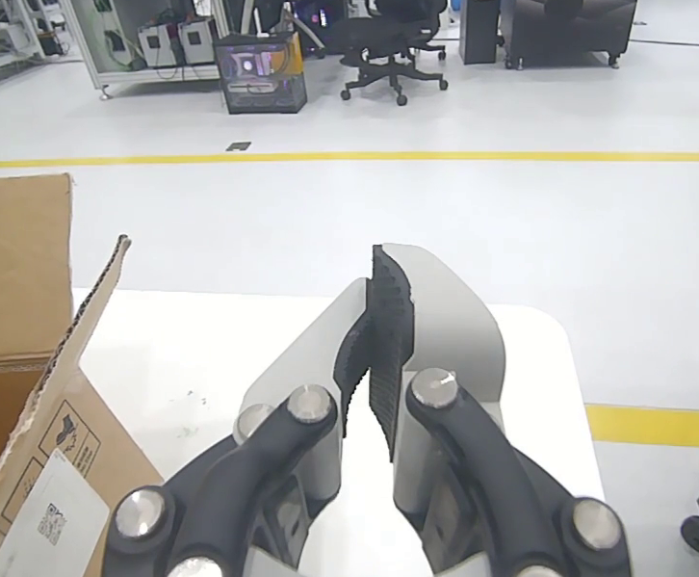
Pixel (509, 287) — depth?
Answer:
That's 57.0 inches.
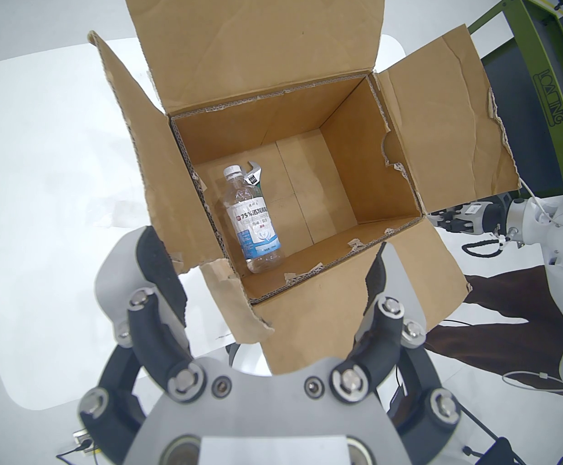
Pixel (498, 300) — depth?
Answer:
That's 30.6 inches.
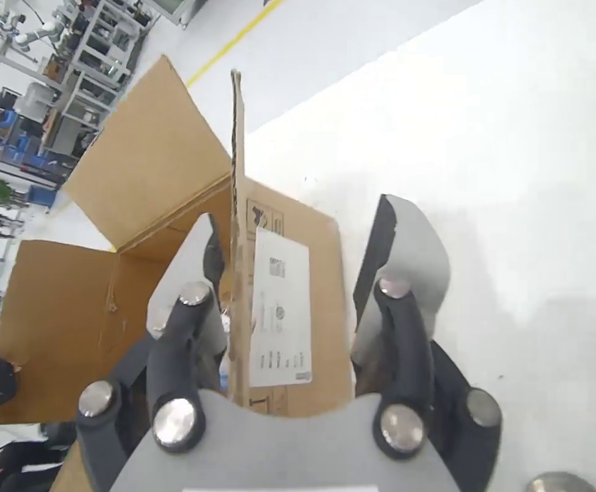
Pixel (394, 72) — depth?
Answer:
That's 14.6 inches.
